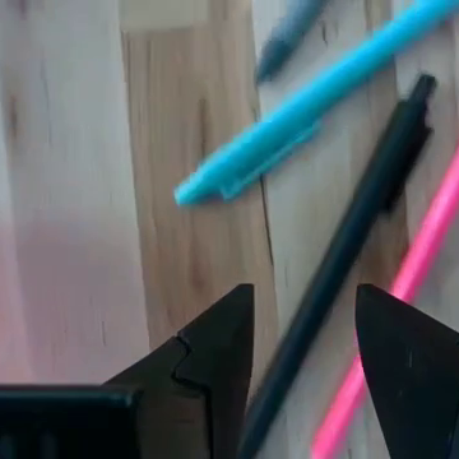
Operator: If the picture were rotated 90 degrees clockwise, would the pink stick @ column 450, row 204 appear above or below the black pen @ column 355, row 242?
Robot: Below
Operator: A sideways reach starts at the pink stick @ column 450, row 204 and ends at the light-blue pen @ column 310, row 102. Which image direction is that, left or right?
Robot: Left
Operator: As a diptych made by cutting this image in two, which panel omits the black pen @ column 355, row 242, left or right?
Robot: Left
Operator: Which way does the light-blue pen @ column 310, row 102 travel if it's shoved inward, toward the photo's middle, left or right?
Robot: Left
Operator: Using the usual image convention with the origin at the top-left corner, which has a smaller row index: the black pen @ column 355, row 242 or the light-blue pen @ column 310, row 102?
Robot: The light-blue pen
